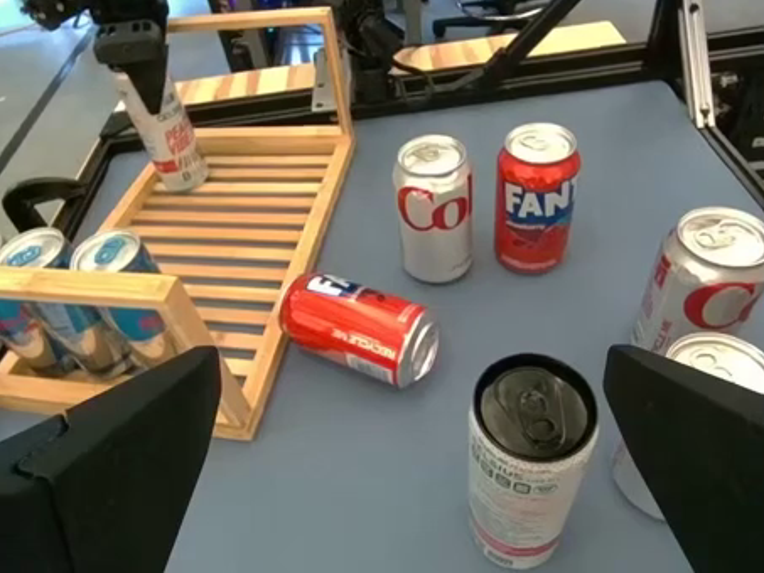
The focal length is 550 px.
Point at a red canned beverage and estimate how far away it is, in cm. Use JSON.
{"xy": [538, 160], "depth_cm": 42.4}
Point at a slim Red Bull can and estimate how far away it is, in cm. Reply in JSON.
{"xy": [112, 251], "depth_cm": 38.9}
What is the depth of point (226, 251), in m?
0.573
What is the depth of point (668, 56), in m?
0.684
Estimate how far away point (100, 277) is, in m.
0.320
